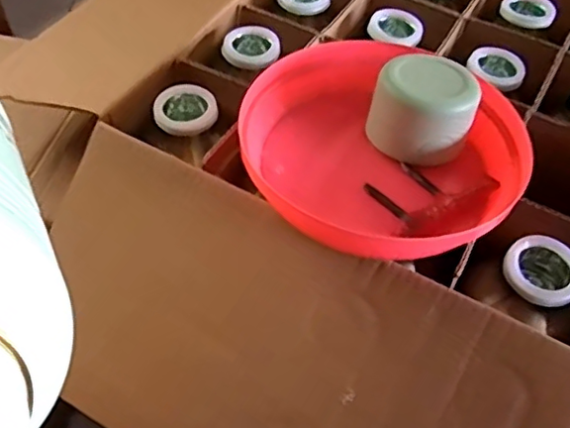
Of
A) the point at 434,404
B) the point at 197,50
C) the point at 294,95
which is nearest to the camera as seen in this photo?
the point at 434,404

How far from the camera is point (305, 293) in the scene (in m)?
0.476

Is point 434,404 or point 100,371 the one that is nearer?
point 434,404

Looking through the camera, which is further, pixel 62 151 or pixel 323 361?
pixel 62 151

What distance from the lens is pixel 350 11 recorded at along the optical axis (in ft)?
2.266

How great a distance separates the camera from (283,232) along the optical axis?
484 millimetres

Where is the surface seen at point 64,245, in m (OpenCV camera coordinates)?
(-0.191, 0.027, 0.520)

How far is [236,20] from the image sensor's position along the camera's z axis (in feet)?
2.213

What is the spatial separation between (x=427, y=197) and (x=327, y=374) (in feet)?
0.536

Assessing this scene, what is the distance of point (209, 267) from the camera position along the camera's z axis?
1.651 feet

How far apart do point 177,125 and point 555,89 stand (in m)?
0.409

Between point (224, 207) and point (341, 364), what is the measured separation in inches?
6.24

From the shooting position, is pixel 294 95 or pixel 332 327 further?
pixel 294 95

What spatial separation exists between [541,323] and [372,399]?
149mm

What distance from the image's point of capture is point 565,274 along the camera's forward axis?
1.509 feet

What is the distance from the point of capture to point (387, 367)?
450 millimetres

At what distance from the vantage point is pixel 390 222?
474mm

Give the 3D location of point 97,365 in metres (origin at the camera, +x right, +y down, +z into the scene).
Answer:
(-0.158, 0.127, 0.504)

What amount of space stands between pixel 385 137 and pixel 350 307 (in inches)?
5.96

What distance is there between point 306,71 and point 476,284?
0.802ft

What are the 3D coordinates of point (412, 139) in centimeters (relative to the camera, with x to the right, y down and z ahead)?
(10.6, -6.2, 49.8)

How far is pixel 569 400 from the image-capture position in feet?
1.361

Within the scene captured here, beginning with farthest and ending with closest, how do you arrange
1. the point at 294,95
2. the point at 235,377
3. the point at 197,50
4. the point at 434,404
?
1. the point at 197,50
2. the point at 294,95
3. the point at 235,377
4. the point at 434,404
